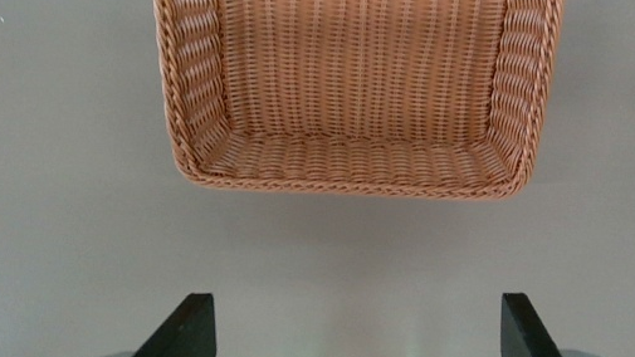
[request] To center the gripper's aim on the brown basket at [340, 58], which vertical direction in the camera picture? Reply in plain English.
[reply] Looks like up.
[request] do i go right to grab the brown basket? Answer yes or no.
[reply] No
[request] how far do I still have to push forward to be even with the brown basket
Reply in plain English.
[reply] 32.8 cm or so.
